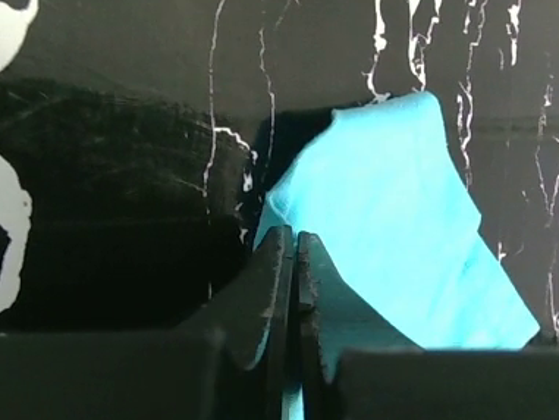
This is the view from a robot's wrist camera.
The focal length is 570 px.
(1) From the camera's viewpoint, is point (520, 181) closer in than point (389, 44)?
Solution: No.
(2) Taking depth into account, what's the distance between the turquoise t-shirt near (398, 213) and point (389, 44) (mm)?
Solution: 56
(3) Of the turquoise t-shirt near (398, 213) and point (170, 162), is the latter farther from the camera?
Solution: No.
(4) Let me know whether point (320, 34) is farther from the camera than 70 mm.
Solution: Yes.
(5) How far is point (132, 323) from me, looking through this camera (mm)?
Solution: 131
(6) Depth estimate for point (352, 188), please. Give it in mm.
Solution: 170
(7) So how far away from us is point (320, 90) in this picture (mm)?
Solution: 164
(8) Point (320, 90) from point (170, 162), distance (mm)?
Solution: 54
